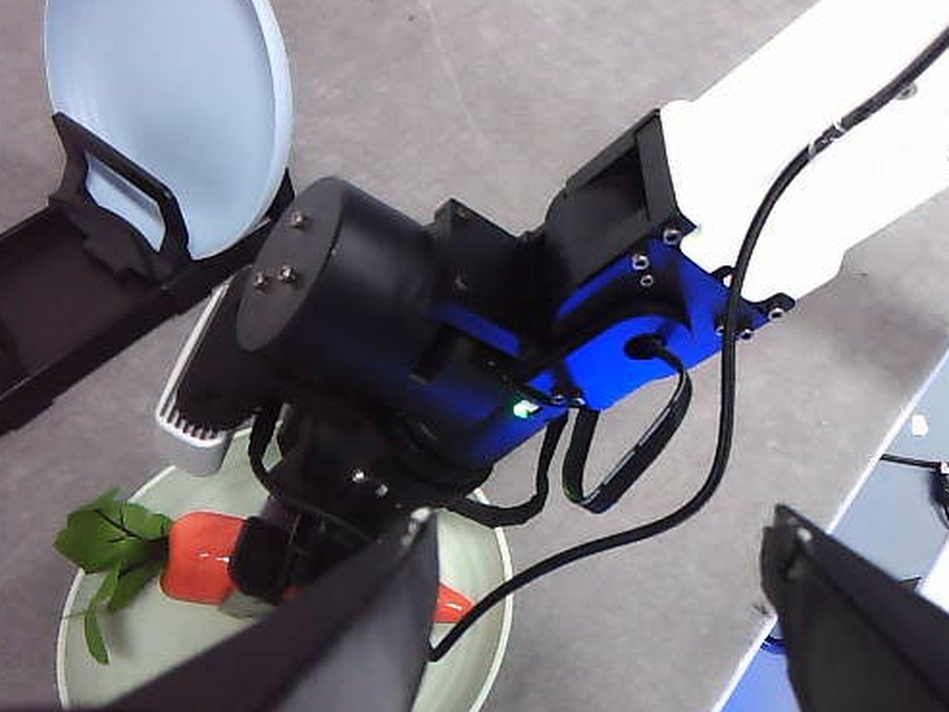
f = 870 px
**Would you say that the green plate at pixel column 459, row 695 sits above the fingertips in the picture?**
no

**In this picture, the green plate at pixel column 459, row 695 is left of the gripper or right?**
left

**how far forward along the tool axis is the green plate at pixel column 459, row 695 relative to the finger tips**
around 21 centimetres

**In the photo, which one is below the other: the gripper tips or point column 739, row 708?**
point column 739, row 708

